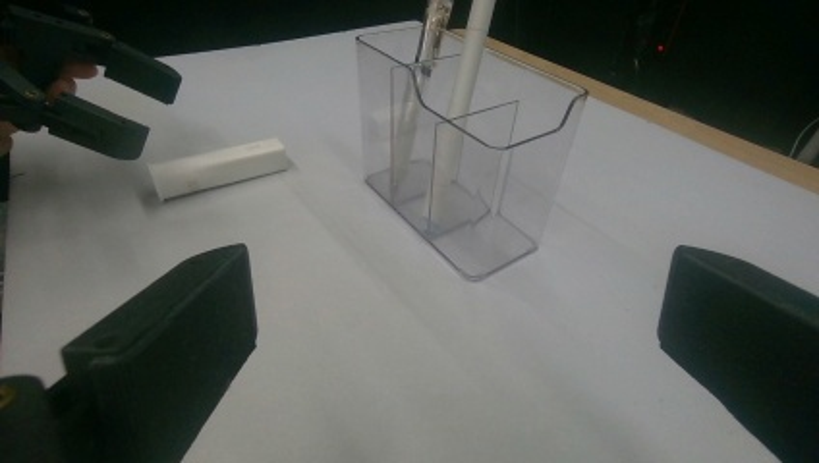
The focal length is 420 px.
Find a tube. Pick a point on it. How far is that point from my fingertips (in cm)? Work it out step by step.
Where the fingertips would meet: at (442, 255), depth ≈ 11.2 cm
Tube: at (217, 168), depth ≈ 28.8 cm
Ahead = object depth - fingertip depth = 28.8 - 11.2 = 17.6 cm
Right of the fingertips ≈ -14.1 cm
Down from the fingertips ≈ -5.0 cm
Distance = √(ahead² + right² + down²) = √(17.6² + (-14.1)² + (-5.0)²) = 23.1 cm
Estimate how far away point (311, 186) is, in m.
0.306
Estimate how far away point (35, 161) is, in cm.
31.5
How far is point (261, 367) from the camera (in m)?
0.194
